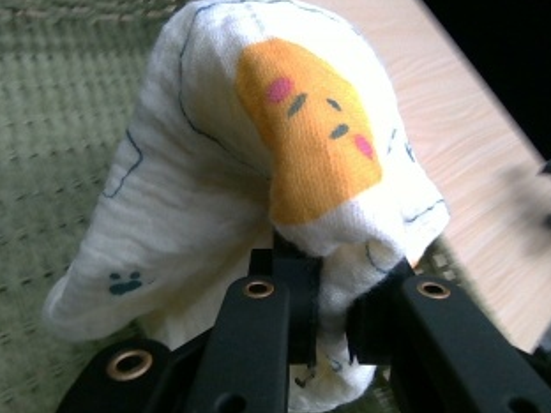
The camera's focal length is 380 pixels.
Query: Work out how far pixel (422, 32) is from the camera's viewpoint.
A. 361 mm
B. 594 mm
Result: B. 594 mm
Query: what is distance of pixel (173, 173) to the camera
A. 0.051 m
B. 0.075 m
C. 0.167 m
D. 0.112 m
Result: D. 0.112 m
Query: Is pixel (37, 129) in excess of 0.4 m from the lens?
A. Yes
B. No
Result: B. No
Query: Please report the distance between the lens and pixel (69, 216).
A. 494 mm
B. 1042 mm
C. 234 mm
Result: C. 234 mm
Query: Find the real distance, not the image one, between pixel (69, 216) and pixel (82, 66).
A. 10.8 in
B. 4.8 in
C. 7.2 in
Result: B. 4.8 in
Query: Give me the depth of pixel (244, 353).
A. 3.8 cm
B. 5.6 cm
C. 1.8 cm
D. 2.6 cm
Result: B. 5.6 cm
